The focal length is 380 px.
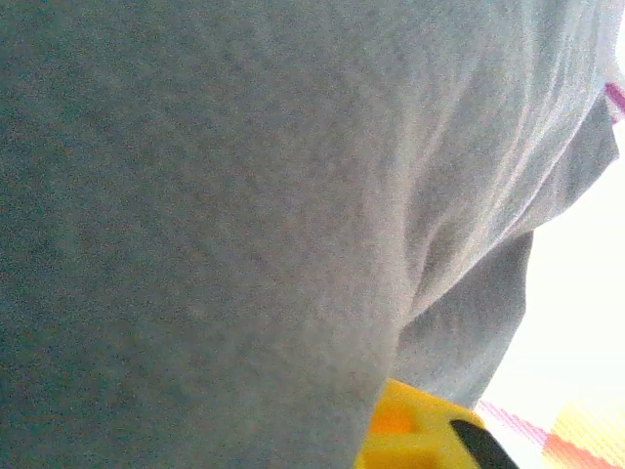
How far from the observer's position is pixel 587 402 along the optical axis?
0.322 metres

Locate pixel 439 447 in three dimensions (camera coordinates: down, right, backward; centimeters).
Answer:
(3.1, 2.0, -5.6)

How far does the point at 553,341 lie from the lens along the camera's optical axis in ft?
0.997

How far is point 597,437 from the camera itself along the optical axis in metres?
0.343

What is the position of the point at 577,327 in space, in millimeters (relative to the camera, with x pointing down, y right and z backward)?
(68, 200, -281)

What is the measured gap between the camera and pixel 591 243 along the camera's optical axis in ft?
0.768

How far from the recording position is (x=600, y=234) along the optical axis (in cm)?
22.7

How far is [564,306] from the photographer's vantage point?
27.6cm

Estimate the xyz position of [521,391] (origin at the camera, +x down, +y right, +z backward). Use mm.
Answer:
(151, 209, -369)

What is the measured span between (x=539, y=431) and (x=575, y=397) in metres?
0.091

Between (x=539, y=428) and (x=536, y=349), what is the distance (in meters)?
0.131

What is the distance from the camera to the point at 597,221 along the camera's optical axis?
22.3 cm

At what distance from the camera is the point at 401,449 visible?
58 mm

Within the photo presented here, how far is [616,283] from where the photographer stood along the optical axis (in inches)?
9.44

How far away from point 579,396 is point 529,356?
0.051 metres

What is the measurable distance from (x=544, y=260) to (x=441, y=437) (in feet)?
0.819
